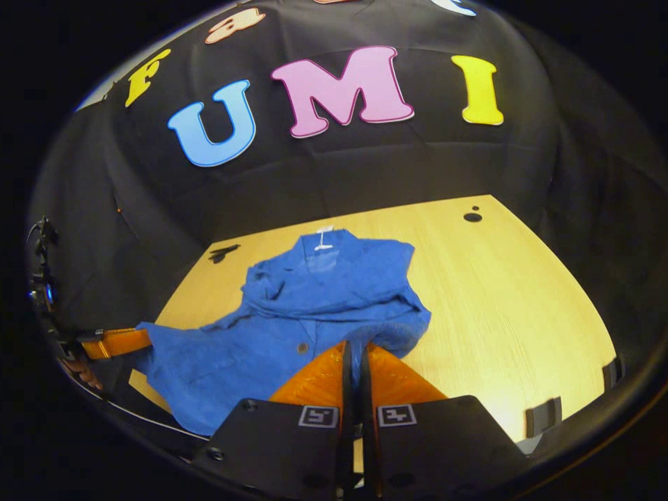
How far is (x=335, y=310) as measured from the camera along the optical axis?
1.197 feet

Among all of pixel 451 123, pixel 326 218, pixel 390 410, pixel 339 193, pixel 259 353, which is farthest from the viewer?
pixel 326 218

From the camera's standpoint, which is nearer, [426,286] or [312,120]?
[426,286]

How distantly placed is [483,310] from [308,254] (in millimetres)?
437

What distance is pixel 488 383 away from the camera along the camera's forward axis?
19.9 cm

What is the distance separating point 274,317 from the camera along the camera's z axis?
40.2 centimetres

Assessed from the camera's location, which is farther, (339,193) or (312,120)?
(339,193)

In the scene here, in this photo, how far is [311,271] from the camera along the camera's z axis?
0.495 meters

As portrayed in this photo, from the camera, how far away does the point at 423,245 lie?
49.3 centimetres

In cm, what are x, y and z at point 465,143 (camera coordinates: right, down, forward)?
(39.2, -37.7, 50.8)

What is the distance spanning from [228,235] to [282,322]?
2.037 ft

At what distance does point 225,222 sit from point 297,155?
42.5cm

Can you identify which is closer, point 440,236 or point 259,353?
point 259,353

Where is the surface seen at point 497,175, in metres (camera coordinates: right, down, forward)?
(0.550, -0.298, 0.556)

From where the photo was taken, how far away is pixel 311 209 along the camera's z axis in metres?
0.743

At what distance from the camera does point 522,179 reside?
1.755ft

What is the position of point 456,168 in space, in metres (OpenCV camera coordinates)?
(0.379, -0.301, 0.574)

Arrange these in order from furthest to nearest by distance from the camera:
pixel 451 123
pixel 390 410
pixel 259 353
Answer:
1. pixel 451 123
2. pixel 259 353
3. pixel 390 410

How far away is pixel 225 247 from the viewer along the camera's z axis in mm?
813

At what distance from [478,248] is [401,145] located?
1.280 feet

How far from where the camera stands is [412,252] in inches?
18.02

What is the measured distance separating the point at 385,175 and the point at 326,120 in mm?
262

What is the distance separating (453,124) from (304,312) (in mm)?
680
